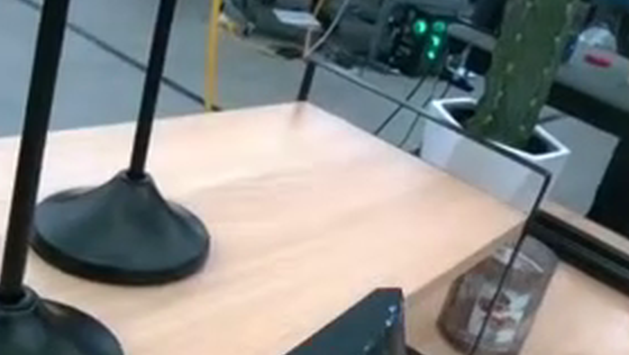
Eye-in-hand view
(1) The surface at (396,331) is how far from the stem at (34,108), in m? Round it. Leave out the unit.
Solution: 0.14
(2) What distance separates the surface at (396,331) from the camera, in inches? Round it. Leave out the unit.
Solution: 4
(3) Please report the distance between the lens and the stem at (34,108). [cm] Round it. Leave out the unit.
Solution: 20
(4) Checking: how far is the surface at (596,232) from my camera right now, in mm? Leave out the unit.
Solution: 902
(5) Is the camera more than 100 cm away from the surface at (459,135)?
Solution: no
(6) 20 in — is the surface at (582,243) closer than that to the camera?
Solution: no
